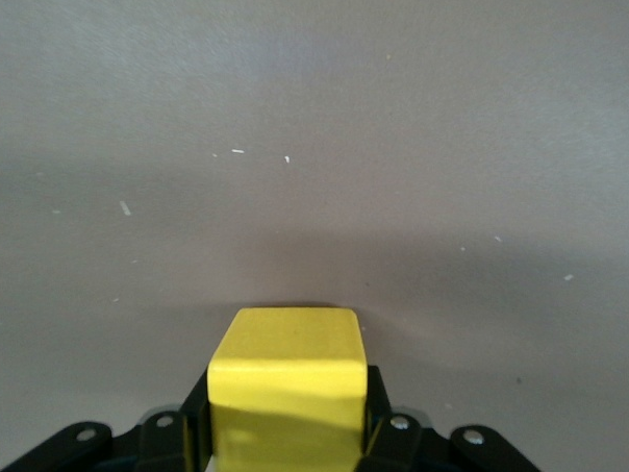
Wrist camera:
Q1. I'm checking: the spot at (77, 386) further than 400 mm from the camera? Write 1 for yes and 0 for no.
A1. 0

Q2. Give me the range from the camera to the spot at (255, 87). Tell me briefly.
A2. Roughly 158 mm from the viewpoint.

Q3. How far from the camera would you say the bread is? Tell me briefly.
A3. I don't see the bread anywhere in the frame.

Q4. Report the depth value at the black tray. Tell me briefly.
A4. I don't see any black tray in this image.

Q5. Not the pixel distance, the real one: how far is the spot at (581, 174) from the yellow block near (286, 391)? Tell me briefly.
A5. They're about 143 mm apart.

